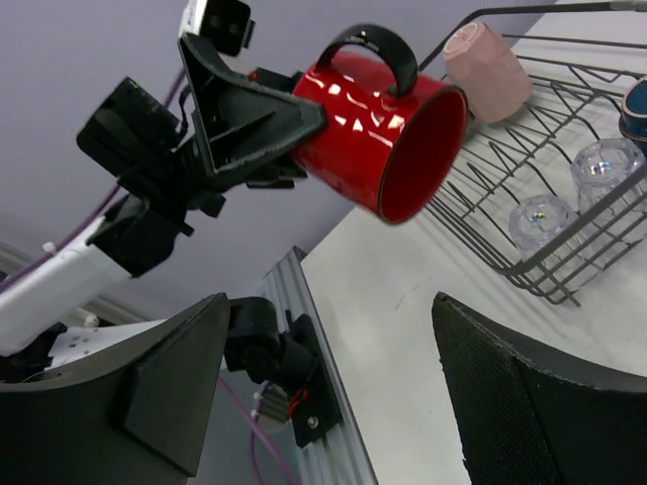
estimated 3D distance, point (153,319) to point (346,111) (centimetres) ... 70.3
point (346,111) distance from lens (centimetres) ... 21.5
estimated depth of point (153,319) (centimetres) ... 78.0
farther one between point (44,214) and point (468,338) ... point (44,214)
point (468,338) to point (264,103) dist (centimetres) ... 18.9
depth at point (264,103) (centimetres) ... 24.1
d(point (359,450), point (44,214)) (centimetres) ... 61.8
